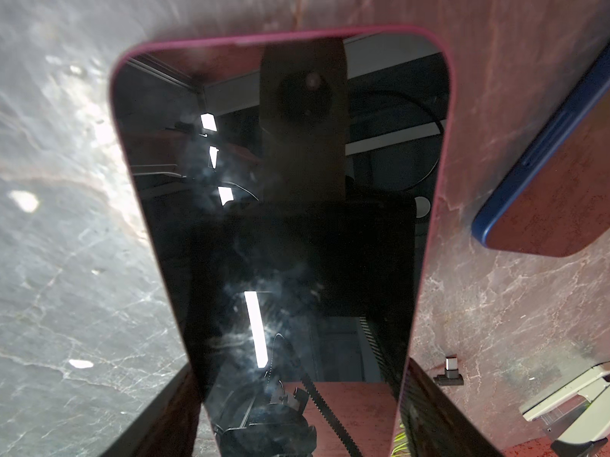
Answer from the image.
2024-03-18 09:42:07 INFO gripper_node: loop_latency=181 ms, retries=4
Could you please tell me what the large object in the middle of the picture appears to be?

It appears to be a smartphone with a dark, reflective screen.

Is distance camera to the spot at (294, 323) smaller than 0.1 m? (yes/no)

Yes

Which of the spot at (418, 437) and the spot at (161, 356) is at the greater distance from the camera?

spot at (161, 356)

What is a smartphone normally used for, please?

It is normally used for making calls, sending messages and running apps.

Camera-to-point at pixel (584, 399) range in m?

0.323

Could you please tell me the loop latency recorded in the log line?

181 ms

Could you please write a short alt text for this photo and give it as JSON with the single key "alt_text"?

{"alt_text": "A glossy black phone screen with a pinkish-red frame between two dark gripper fingers, above a marbled surface with a blue-edged device to the right."}

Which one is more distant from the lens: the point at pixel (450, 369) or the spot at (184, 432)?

point at pixel (450, 369)

